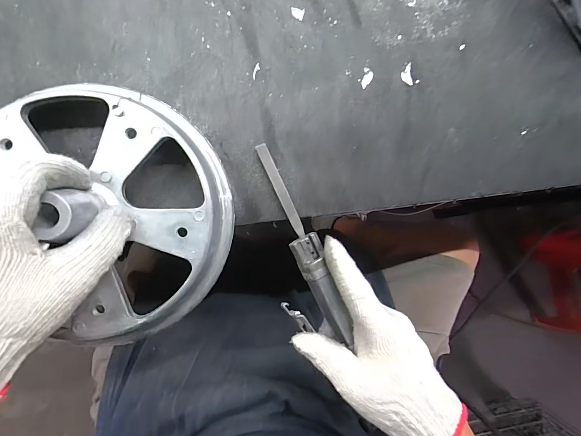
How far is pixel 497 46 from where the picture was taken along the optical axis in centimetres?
32.6

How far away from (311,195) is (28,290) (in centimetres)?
21.6

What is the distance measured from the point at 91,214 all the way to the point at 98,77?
130 mm

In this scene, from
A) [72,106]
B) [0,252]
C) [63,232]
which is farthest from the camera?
[72,106]

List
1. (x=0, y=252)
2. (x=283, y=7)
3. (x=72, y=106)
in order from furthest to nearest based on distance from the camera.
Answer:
1. (x=283, y=7)
2. (x=72, y=106)
3. (x=0, y=252)

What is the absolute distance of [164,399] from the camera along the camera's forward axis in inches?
13.23

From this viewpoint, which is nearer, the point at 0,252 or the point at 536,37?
the point at 0,252

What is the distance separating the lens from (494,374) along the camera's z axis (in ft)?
3.83

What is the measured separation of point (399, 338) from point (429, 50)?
27.5cm

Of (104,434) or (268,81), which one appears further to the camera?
(104,434)

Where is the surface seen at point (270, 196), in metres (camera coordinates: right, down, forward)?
(-0.017, -0.020, 0.298)

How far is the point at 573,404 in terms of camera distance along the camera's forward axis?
95.0 centimetres

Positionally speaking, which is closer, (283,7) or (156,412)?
(283,7)

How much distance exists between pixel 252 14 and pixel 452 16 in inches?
7.75

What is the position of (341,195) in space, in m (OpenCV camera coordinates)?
(0.049, -0.022, 0.309)

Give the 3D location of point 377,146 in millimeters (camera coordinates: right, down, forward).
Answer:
(85, -69, 313)

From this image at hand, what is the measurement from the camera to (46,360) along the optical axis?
2.996 ft

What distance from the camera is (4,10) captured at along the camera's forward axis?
0.870ft

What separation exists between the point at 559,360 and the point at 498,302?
0.700ft

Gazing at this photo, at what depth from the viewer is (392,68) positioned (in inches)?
12.38

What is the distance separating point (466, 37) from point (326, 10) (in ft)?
0.48

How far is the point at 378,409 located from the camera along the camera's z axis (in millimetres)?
247

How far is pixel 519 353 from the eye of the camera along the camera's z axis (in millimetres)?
1035
